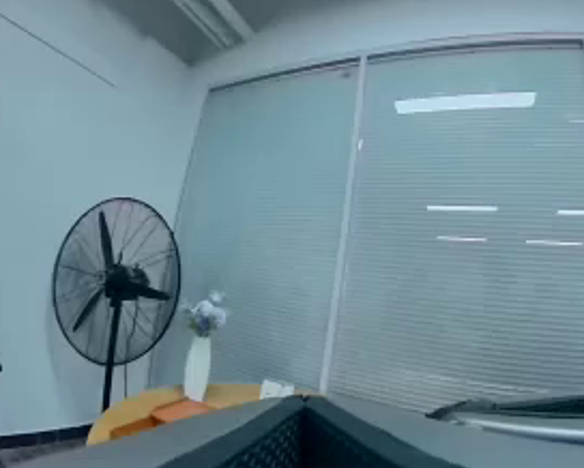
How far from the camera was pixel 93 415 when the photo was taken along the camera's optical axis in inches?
67.11

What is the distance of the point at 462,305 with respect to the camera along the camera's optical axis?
1.10 metres

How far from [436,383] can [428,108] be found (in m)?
1.16

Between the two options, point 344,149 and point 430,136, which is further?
point 344,149

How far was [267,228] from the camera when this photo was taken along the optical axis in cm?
162.1

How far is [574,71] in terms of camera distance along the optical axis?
3.373 feet

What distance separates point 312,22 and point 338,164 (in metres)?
1.06

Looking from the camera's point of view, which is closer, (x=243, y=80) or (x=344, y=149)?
(x=344, y=149)

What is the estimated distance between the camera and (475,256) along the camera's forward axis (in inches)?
43.97

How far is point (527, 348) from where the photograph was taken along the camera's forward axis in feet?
3.11

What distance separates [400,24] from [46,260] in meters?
2.27

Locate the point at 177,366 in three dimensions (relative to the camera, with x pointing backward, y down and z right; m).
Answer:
(-1.720, 0.745, -0.652)

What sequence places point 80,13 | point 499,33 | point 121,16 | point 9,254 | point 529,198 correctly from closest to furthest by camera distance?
point 529,198 → point 499,33 → point 9,254 → point 80,13 → point 121,16

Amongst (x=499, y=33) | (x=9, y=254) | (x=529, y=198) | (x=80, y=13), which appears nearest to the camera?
(x=529, y=198)

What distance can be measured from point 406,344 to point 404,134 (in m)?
0.91

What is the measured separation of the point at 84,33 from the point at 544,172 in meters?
2.46

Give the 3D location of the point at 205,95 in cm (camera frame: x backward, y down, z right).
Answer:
(-213.0, -96.4, -61.2)

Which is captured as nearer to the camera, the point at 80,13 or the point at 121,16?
the point at 80,13

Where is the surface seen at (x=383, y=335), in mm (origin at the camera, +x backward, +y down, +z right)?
(-1222, 406, 358)

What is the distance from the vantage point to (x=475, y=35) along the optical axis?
1.27 m

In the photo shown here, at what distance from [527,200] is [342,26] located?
1406 millimetres

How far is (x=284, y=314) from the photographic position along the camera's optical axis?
4.804 ft

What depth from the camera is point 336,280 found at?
137.5cm
